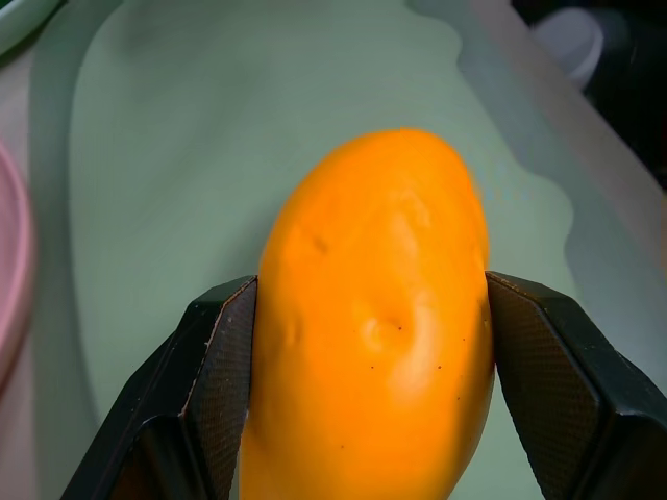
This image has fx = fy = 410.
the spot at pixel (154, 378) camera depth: 63 millimeters
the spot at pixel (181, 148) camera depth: 168 millimeters
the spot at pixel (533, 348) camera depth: 73 millimeters
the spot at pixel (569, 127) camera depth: 165 millimeters
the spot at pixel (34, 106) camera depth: 184 millimeters
